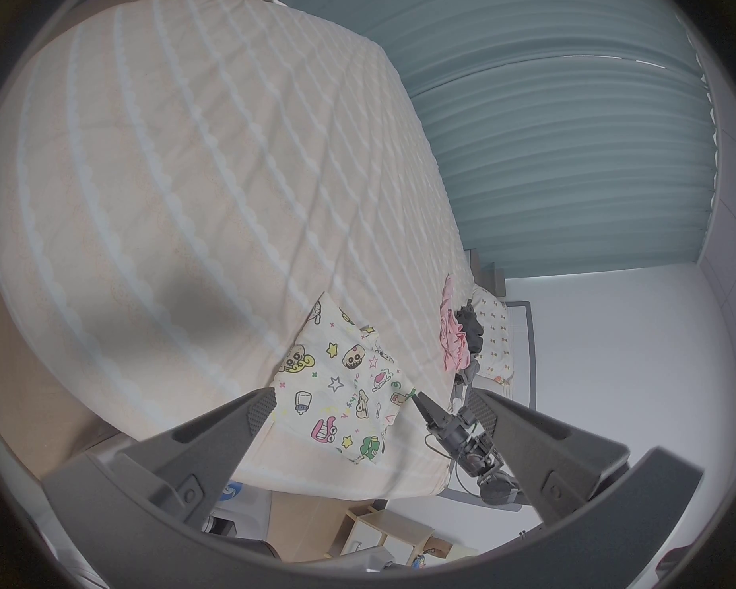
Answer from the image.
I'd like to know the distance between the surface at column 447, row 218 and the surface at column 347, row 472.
About 117.0cm, straight-line.
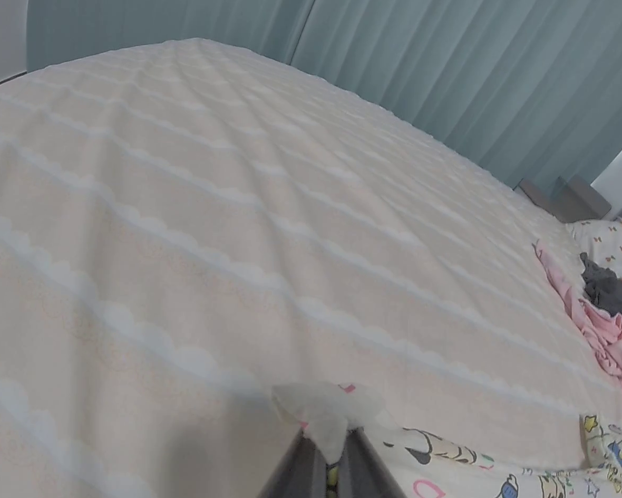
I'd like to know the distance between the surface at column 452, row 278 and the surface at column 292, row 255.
About 19.8cm, straight-line.
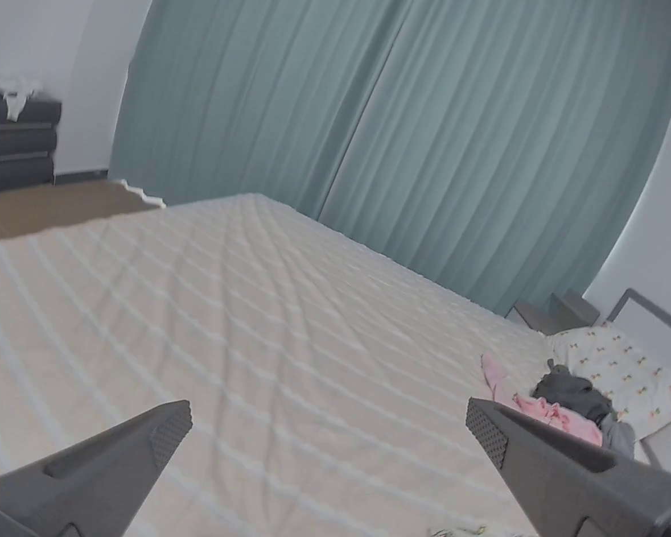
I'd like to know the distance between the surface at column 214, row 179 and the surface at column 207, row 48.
About 81.9cm, straight-line.
